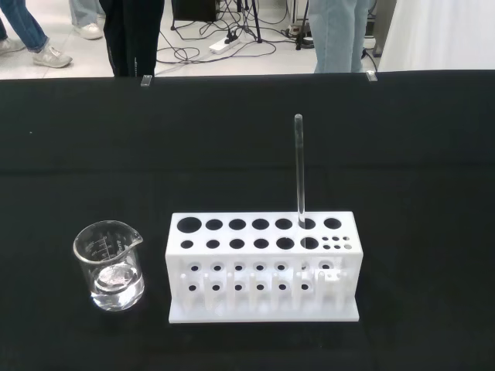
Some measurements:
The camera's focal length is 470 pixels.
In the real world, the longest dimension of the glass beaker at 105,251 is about 11 cm.
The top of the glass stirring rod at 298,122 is 24 cm above the table.
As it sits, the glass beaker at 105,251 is 10 cm tall.
